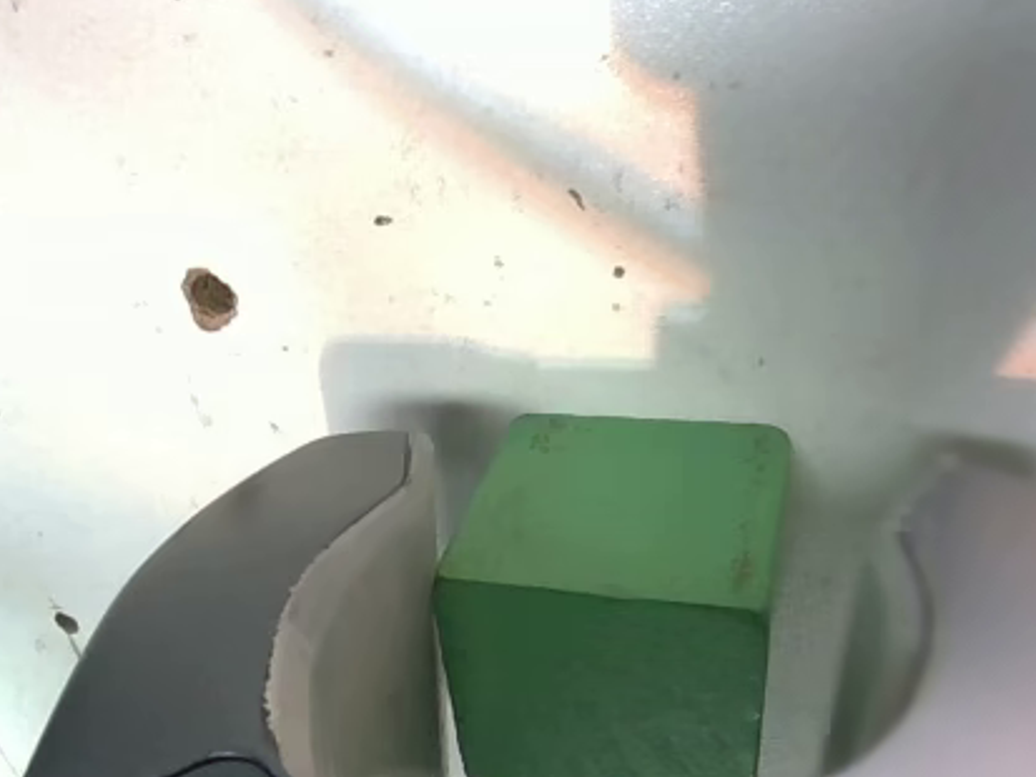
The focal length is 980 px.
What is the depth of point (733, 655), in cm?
11.3
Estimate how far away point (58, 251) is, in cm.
16.0
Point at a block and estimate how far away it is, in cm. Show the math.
Position in the image: (605, 582)
Endpoints: (438, 591), (769, 628)
Size in the image = √((769 - 438)² + (628 - 591)²) = 333 px
True size ≈ 3.9 cm
Distance = focal length · true size / size in the image = 980 · 3.9 / 333 = 11.5 cm
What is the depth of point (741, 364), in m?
0.133
